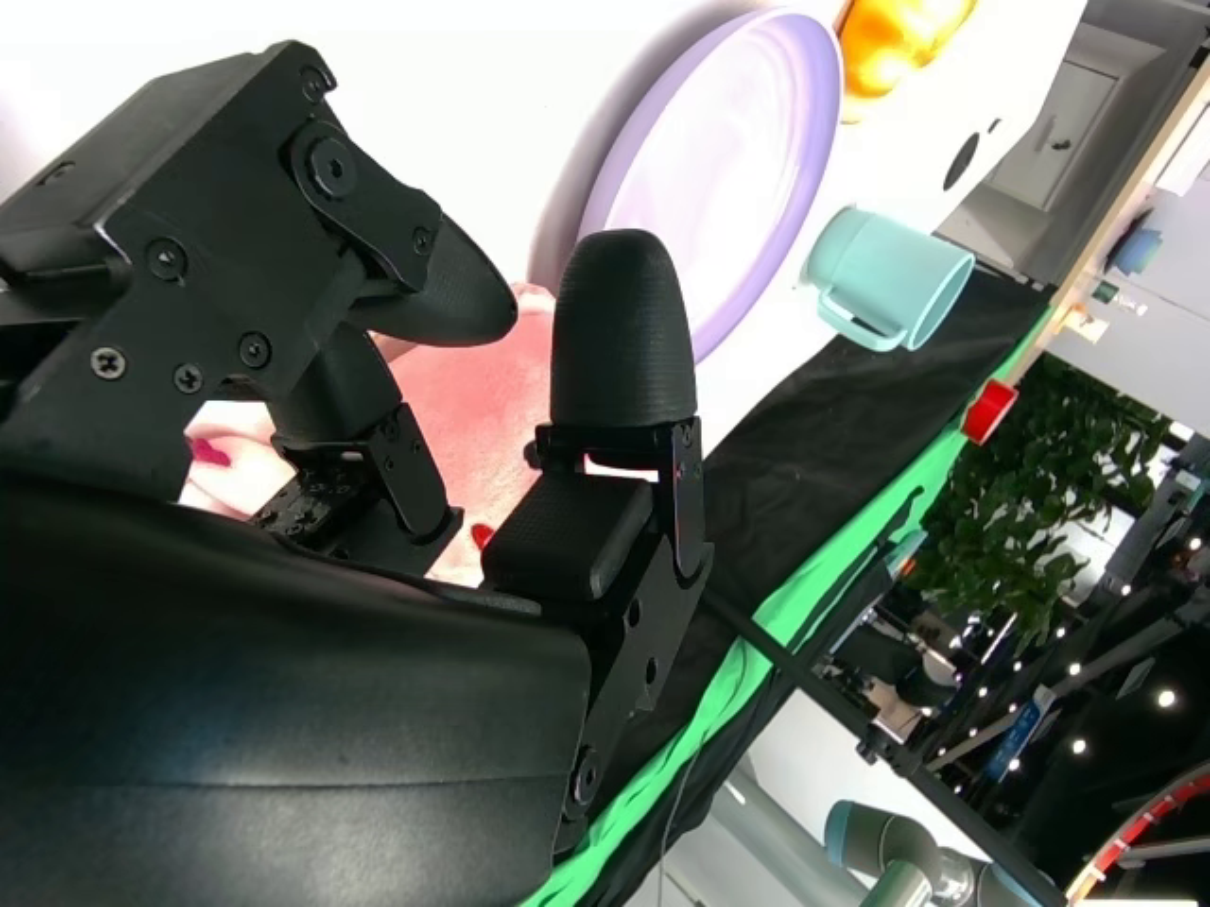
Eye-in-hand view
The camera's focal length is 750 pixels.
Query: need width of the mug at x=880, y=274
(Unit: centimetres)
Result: 11 cm
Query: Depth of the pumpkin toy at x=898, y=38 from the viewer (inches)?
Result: 15 in
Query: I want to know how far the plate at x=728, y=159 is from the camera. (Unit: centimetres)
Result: 37 cm
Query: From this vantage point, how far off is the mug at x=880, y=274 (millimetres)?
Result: 511 mm
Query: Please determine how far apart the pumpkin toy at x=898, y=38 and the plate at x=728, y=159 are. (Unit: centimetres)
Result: 11 cm
